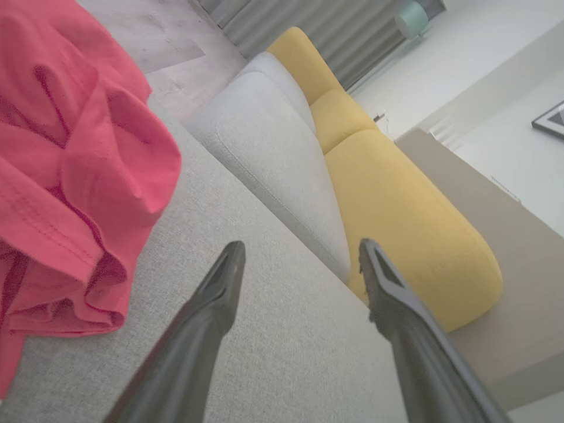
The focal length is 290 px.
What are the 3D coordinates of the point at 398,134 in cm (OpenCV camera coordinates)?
(79.2, -52.8, 193.4)

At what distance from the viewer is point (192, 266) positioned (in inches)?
10.19

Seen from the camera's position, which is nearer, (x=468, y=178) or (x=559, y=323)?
(x=559, y=323)

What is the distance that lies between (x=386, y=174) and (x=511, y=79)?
1.347 m

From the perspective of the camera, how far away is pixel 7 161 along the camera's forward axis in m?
0.125

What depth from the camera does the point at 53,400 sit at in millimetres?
140

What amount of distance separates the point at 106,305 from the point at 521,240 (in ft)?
3.767

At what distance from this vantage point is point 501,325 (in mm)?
764

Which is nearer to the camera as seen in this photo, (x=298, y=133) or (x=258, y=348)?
(x=258, y=348)

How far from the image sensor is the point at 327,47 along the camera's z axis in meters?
3.336

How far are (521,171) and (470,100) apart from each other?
64.5cm

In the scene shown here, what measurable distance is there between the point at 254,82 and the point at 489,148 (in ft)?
4.657

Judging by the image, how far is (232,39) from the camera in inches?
130.38

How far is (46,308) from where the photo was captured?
149mm

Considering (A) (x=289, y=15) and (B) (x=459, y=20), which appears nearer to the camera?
(B) (x=459, y=20)

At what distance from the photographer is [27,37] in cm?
12.4

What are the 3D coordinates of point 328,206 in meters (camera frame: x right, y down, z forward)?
(0.141, -0.015, 0.858)

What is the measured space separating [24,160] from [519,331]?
103.7 centimetres

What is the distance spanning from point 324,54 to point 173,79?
2.491 metres

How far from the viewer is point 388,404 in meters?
0.381

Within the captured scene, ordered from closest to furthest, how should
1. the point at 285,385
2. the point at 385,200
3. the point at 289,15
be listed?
1. the point at 285,385
2. the point at 385,200
3. the point at 289,15

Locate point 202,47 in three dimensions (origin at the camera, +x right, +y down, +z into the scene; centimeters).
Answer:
(-59.1, -122.7, 221.3)

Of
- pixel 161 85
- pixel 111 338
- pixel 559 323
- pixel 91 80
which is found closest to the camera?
pixel 91 80
